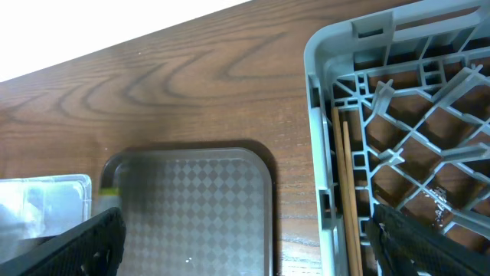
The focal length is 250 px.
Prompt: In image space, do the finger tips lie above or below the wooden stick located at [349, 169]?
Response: The finger tips appear below the wooden stick located at [349, 169] in the image.

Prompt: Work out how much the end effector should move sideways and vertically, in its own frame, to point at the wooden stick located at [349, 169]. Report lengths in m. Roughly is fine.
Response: Shift 0.11 metres to the right and 0.07 metres down.

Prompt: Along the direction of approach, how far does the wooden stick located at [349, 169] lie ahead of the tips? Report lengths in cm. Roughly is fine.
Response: Approx. 15 centimetres.

